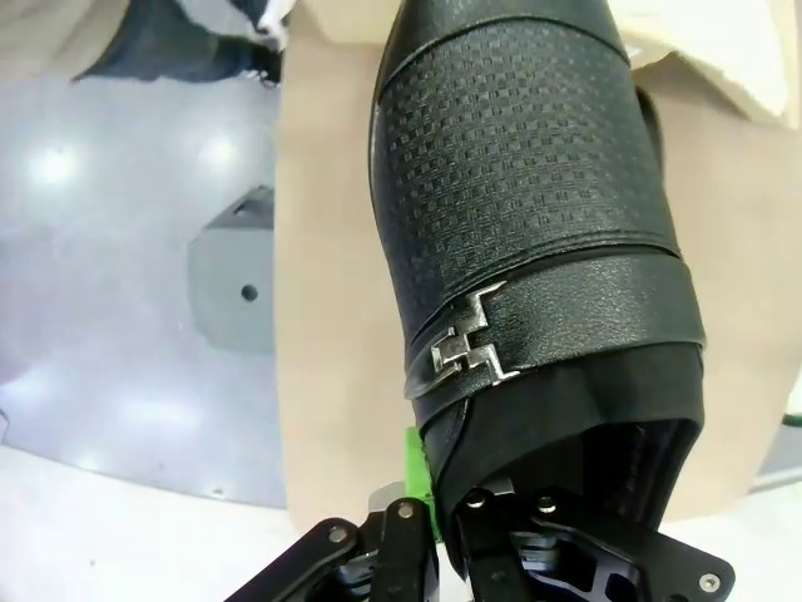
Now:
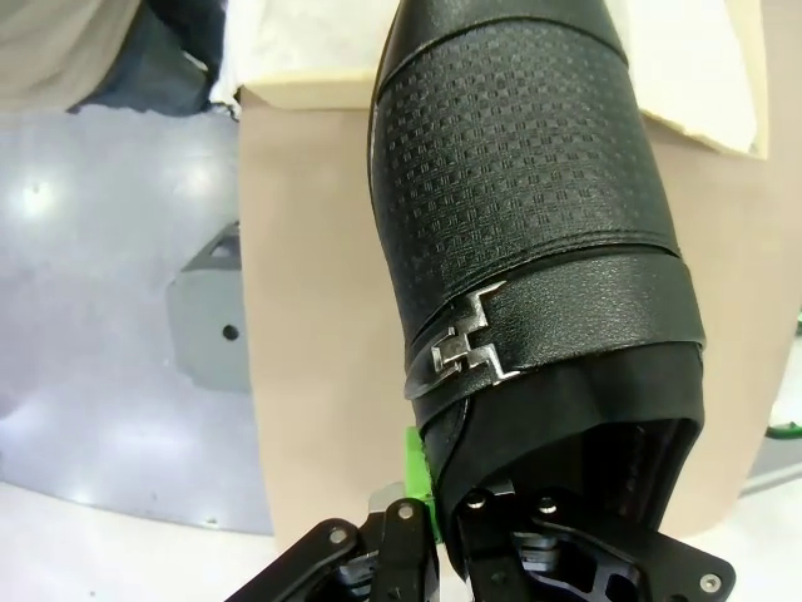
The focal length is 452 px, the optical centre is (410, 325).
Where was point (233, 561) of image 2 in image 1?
[238, 532]
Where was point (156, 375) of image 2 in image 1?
[169, 340]
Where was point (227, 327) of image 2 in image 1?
[246, 287]
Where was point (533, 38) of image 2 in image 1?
moved
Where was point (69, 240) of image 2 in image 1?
[88, 202]
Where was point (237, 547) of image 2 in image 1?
[242, 518]
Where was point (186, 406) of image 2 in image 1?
[198, 373]
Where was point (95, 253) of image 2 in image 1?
[114, 216]
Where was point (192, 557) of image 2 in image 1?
[196, 527]
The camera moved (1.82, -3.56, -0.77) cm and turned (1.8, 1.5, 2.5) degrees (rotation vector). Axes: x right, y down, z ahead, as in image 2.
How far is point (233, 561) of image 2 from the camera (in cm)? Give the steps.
Match in image 1: (238, 532)
Lens distortion: too large to triangulate
Depth by eye ≈ 149.3 cm
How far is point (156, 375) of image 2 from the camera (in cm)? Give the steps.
Match in image 1: (169, 340)
Lens distortion: too large to triangulate
Depth by eye ≈ 128.3 cm
